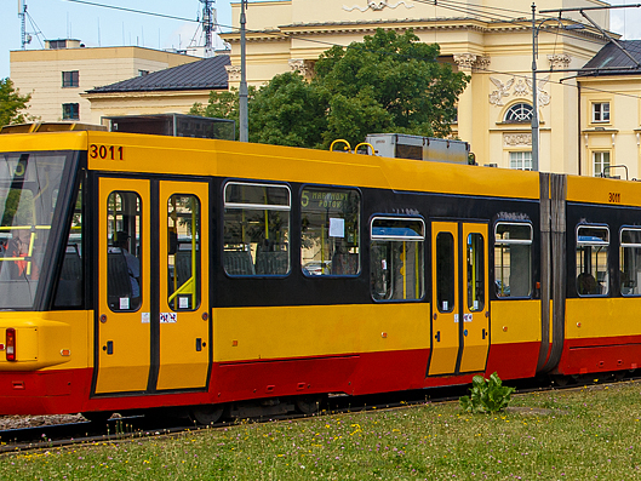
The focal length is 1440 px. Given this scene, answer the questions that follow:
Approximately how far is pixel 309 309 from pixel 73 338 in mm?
3511

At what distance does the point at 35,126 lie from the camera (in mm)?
15797

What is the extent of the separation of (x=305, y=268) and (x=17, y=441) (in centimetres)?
385

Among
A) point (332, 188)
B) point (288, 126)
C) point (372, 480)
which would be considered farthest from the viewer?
point (288, 126)

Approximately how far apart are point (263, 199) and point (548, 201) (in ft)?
21.1

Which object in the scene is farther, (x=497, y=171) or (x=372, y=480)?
(x=497, y=171)

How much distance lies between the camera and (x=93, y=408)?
49.3 feet

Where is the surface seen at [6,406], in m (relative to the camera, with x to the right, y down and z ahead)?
(-3.09, 1.63, 14.73)

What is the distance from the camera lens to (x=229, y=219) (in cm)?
1627

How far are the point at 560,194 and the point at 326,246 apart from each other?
18.8 feet

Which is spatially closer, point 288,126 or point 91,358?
point 91,358

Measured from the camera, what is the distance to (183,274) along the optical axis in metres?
15.7

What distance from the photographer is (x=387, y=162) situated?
1887cm

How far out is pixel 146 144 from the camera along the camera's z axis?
15.5m

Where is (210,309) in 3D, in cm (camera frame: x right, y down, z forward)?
(-119, 75, 1591)

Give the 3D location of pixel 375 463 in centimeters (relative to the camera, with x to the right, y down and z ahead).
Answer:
(48, 192, 1256)

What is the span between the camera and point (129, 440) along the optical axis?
49.2ft

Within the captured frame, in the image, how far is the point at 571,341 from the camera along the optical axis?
22014mm

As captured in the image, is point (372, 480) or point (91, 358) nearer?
point (372, 480)

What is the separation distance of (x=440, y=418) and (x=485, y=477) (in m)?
4.81

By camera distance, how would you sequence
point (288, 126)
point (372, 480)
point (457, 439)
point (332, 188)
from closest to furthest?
1. point (372, 480)
2. point (457, 439)
3. point (332, 188)
4. point (288, 126)

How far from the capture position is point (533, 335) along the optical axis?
69.5 ft

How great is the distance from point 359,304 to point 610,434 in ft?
14.2
